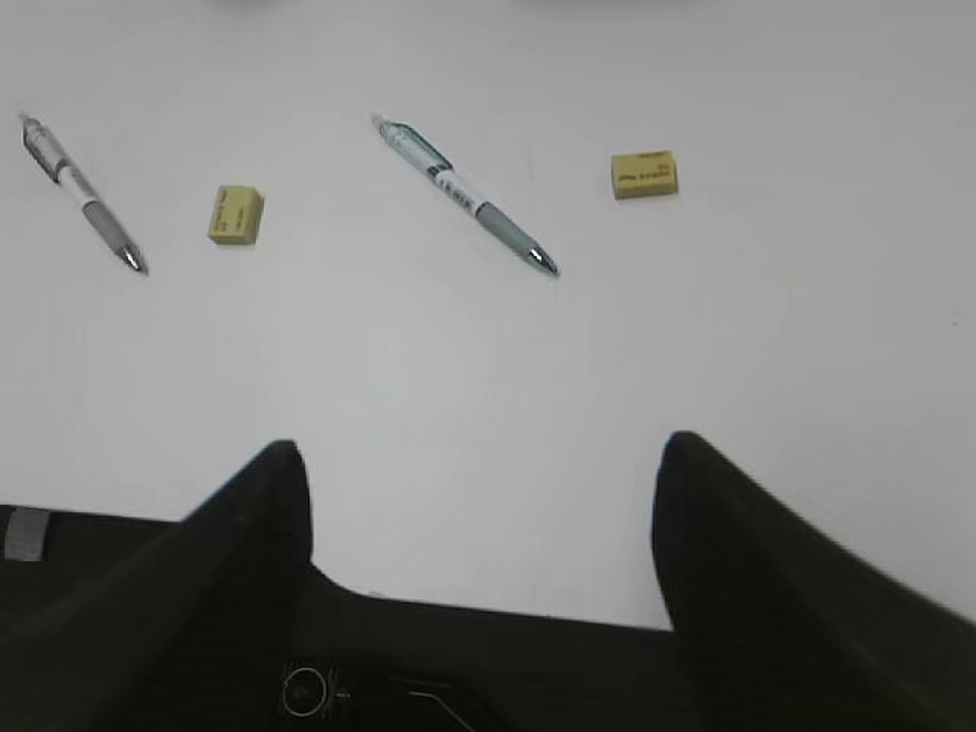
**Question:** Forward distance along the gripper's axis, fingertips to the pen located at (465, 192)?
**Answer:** approximately 0.303 meters

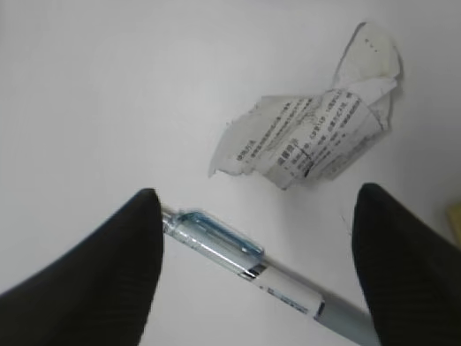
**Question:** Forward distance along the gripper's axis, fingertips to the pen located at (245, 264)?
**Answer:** approximately 0.060 meters

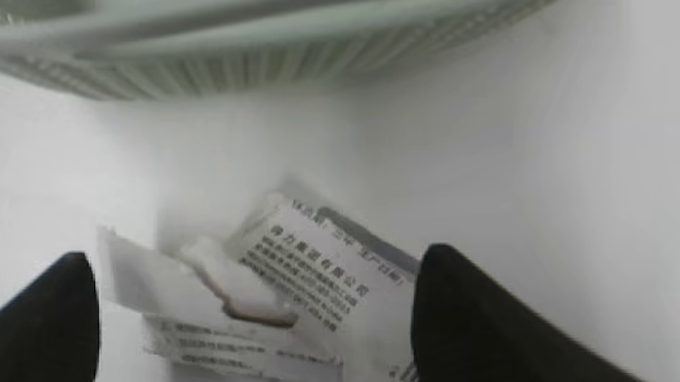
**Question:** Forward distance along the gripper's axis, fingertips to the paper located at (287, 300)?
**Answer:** approximately 0.030 meters

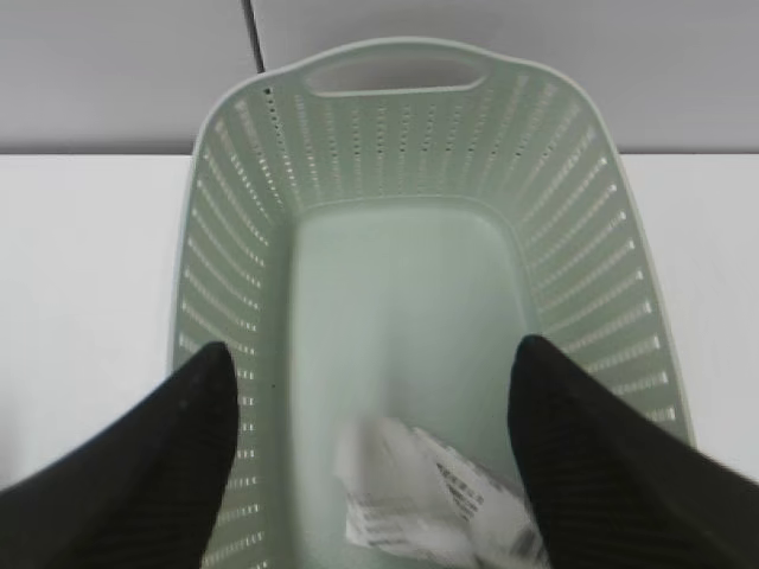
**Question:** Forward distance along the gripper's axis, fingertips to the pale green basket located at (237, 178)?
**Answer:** approximately 0.119 meters

